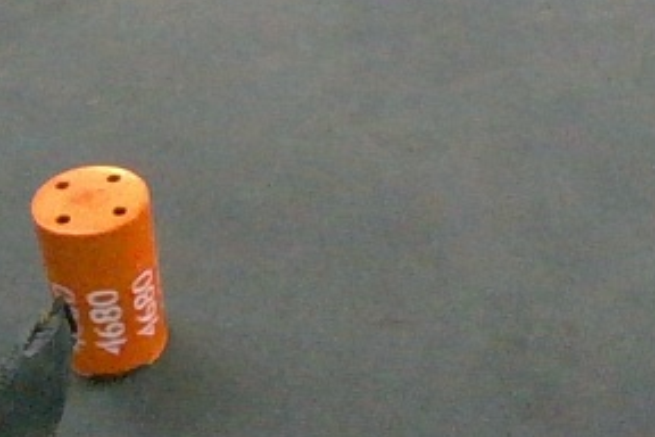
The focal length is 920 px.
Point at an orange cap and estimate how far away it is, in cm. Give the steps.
Pixel: (92, 210)
Edge pixels: (82, 167), (130, 368)
Size in the image = √((130 - 82)² + (368 - 167)²) = 207 px
Physical size ≈ 8.8 cm
Distance = focal length × physical size / size in the image = 920 × 8.8 / 207 = 39.1 cm
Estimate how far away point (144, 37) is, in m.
0.690
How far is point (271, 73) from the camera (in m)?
0.642
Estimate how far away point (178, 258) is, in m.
0.461
